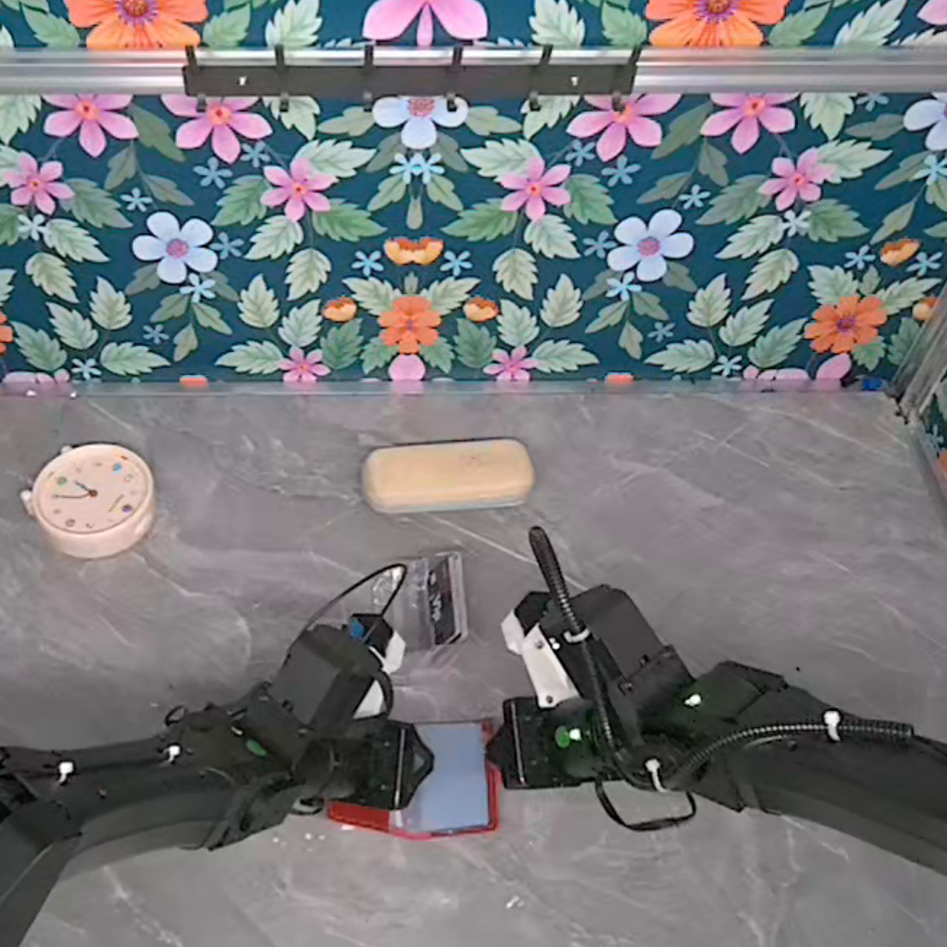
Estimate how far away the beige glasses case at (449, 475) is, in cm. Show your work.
Opposite edges: (362, 475), (536, 475)
True size ~ 18.0 cm
Apparent size = 536 - 362 = 174 px
Focal length ~ 1060 px
Distance from the camera = focal length * true size / apparent size = 1060 * 18.0 / 174 = 109.7 cm
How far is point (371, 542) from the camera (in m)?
1.100
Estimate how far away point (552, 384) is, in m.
1.267
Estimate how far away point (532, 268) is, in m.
1.144
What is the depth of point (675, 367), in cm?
124.7
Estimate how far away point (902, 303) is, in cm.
117.6
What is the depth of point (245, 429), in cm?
120.2
